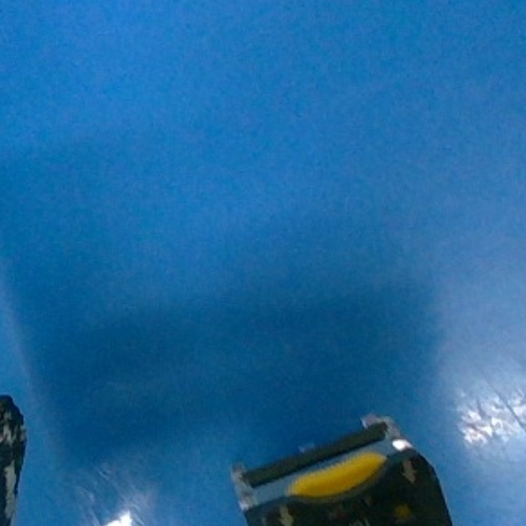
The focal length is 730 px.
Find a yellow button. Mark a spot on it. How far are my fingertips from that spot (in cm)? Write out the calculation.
Where the fingertips would meet: pixel (330, 420), depth: about 10.0 cm
Yellow button: pixel (344, 476), depth: about 10.7 cm
Forward = object depth - fingertip depth = 10.7 - 10.0 = 0.7 cm
Right of the fingertips: about 0.3 cm
Down from the fingertips: about 1.0 cm
Distance = sqrt(forward^2 + right^2 + down^2) = sqrt(0.7^2 + 0.3^2 + 1.0^2) = 1.3 cm
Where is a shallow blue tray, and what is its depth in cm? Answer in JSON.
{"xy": [220, 134], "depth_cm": 13.9}
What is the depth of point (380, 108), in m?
0.142
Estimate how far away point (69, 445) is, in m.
0.135
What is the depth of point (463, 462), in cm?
14.3
